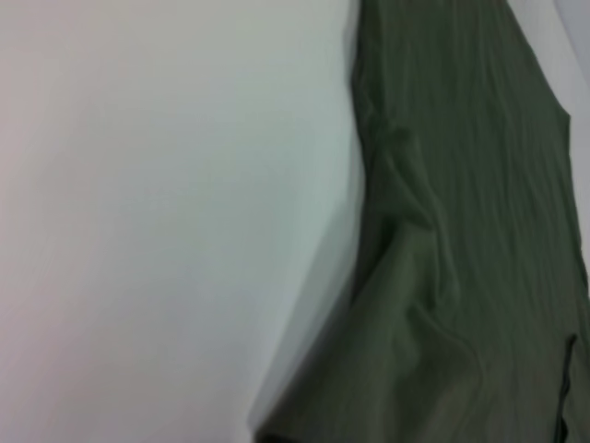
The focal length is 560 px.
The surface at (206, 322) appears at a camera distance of 7.4 inches.
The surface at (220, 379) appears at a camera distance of 7.3 inches.
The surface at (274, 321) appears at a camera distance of 8.5 inches.
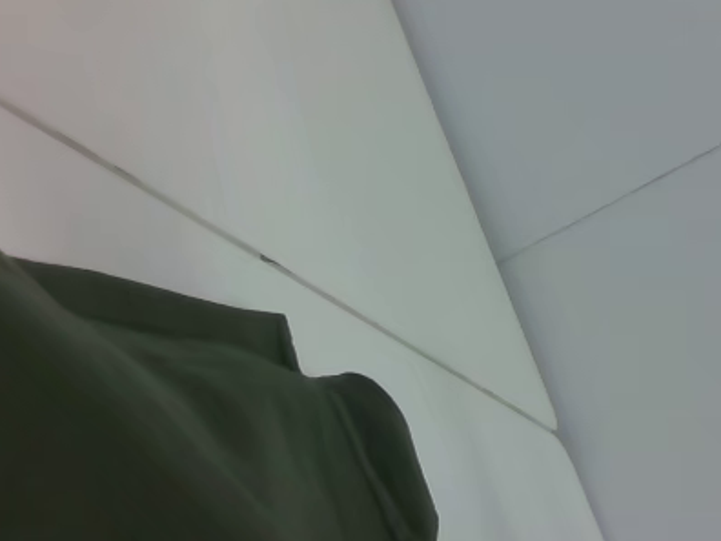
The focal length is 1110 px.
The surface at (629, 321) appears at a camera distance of 37.0 inches.
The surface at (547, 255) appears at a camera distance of 39.3 inches.
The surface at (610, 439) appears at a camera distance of 36.1 inches.
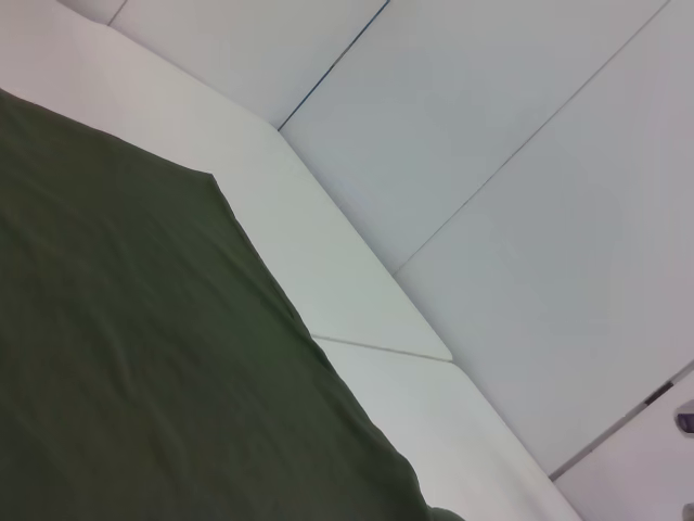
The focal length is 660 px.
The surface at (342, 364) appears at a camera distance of 25.8 inches.
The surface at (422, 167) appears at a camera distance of 41.9 inches.
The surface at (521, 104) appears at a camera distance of 38.8 inches.
